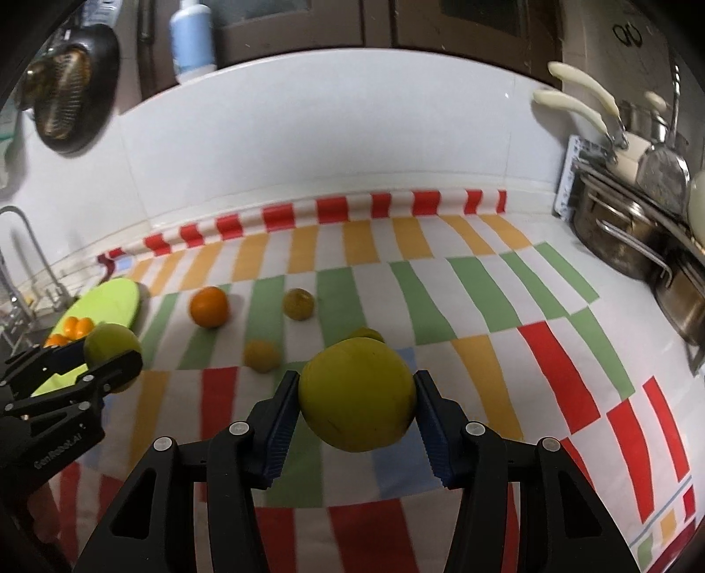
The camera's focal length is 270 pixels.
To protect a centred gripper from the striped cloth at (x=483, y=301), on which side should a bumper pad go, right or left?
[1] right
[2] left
1

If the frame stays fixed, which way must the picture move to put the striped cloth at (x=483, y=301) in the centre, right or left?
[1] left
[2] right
1

